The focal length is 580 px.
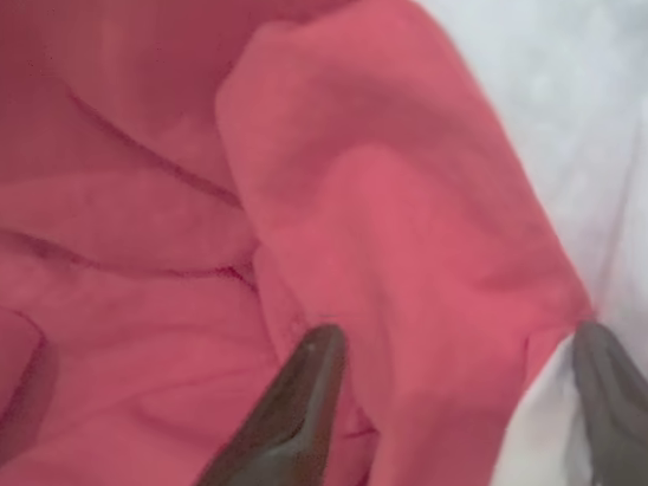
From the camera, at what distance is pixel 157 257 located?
13.9 centimetres

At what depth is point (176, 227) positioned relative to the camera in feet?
0.440

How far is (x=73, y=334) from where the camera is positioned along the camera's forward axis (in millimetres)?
150

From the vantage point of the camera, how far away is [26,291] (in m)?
0.148

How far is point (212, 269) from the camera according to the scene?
0.472 feet

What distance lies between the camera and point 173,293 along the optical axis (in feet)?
0.486
